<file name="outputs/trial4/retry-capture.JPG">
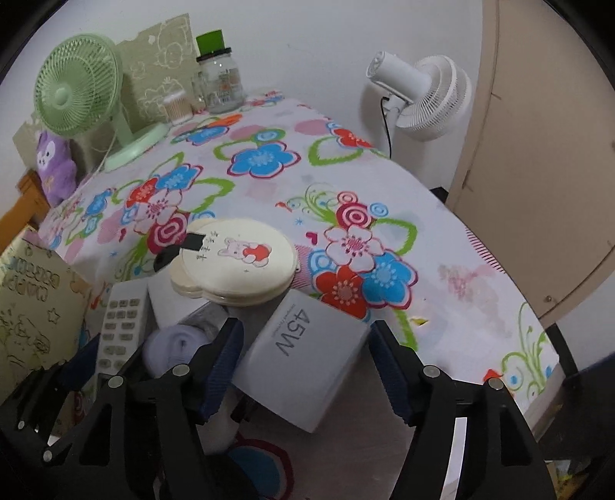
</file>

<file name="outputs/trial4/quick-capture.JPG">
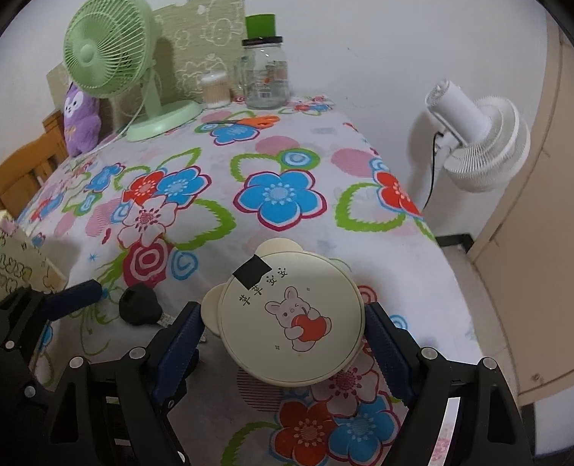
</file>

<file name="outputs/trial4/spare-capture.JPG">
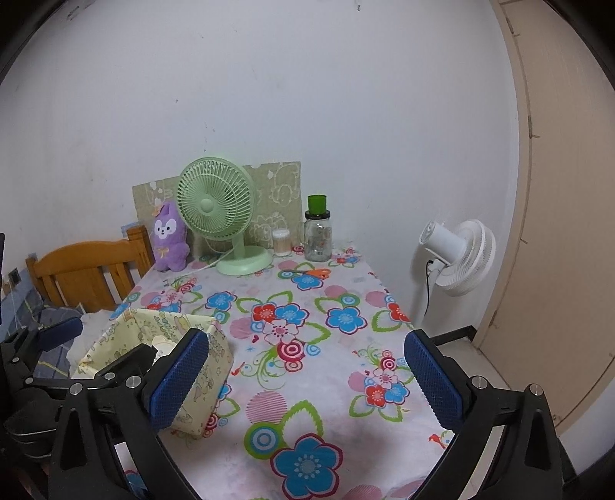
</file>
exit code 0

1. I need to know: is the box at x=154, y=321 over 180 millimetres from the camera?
Yep
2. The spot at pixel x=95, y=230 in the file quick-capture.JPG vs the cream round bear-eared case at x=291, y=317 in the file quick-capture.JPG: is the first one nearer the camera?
Nope
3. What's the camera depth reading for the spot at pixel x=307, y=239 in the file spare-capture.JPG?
Its depth is about 679 millimetres.
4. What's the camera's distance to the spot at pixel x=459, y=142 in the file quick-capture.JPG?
That's 418 millimetres.
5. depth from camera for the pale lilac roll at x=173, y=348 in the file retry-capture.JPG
Roughly 101 millimetres from the viewpoint.
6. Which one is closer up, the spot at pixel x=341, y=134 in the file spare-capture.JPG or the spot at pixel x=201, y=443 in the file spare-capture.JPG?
The spot at pixel x=201, y=443 in the file spare-capture.JPG is nearer the lens.
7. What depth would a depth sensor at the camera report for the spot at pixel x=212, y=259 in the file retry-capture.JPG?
Looks like 129 millimetres.
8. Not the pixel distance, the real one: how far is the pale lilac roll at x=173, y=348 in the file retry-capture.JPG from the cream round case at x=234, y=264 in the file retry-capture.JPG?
Close to 59 millimetres.
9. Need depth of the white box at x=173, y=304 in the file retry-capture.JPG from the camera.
Estimated at 120 millimetres.
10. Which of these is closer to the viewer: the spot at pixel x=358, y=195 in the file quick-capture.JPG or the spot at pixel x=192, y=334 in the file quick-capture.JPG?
The spot at pixel x=192, y=334 in the file quick-capture.JPG is closest.
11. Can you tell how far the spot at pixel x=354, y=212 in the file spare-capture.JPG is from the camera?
It's roughly 789 millimetres from the lens.
